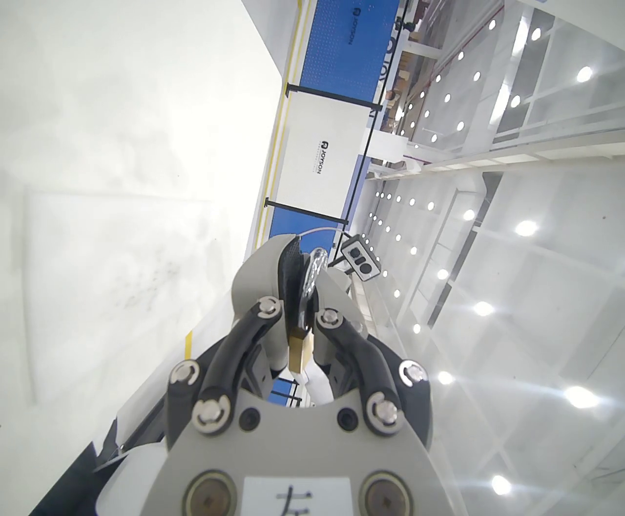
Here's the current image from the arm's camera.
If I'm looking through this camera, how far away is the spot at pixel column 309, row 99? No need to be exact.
111 in
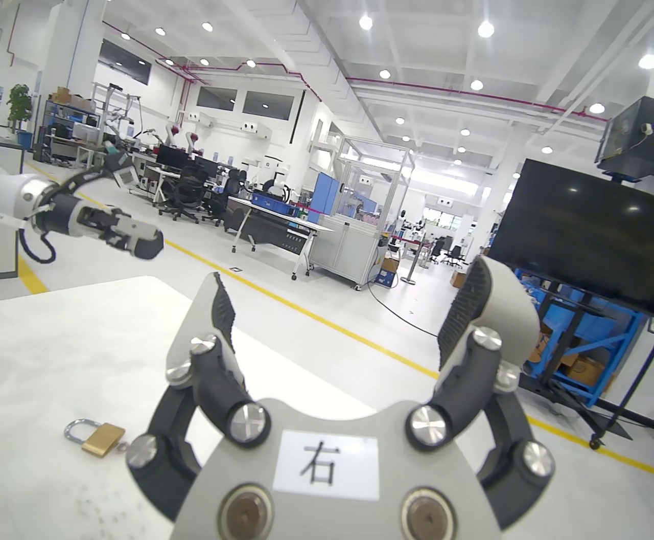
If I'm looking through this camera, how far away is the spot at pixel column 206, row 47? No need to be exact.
196 in
